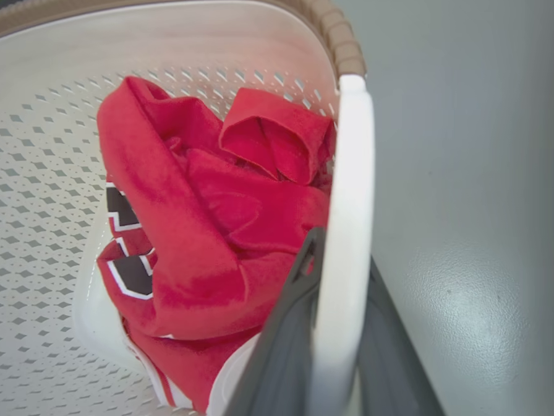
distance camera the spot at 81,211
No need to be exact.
approx. 0.30 meters
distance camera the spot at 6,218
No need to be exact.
approx. 0.27 meters
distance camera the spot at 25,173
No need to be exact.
approx. 0.27 meters
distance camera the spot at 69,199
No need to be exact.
approx. 0.29 meters
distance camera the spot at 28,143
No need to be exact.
approx. 0.25 meters
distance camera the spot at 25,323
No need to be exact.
approx. 0.26 meters
